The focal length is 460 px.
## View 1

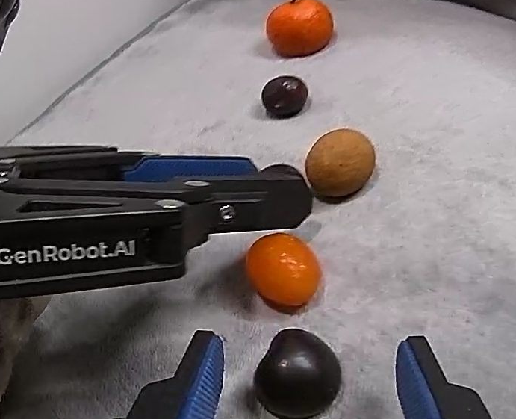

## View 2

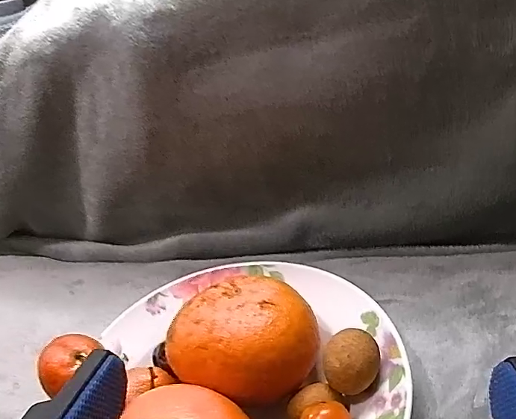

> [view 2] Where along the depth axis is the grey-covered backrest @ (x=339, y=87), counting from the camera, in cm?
25.1 cm
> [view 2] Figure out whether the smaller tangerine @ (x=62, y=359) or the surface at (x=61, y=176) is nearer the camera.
the smaller tangerine @ (x=62, y=359)
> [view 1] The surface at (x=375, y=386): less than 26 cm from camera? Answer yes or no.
yes
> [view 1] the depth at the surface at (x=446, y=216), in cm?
16.5 cm
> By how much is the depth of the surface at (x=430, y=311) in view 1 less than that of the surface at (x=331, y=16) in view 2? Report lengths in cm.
8.8 cm
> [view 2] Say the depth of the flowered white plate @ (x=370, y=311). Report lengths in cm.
22.5 cm
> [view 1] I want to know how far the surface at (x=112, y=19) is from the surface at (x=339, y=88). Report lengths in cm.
23.2 cm
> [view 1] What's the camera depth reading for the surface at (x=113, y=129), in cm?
28.2 cm
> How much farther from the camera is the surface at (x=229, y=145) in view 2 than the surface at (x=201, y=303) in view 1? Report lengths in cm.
11.6 cm
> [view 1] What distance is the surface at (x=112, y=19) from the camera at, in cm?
36.0 cm
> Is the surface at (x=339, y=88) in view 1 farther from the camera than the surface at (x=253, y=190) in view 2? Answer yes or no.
no
